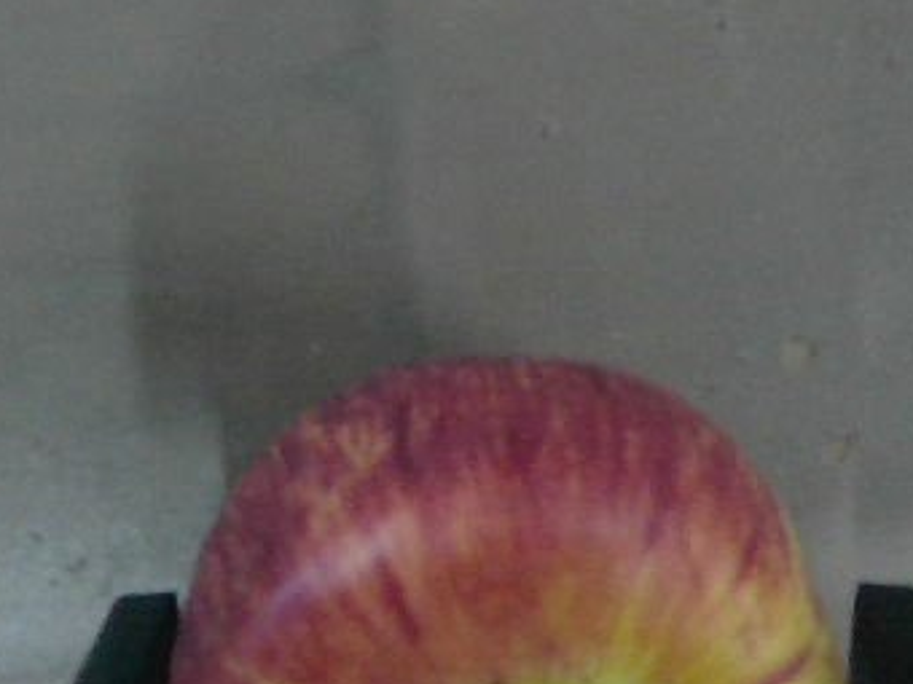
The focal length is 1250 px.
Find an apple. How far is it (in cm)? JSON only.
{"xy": [500, 594], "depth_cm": 9.9}
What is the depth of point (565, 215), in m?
0.160
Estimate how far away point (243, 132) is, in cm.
15.8
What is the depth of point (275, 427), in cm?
16.1
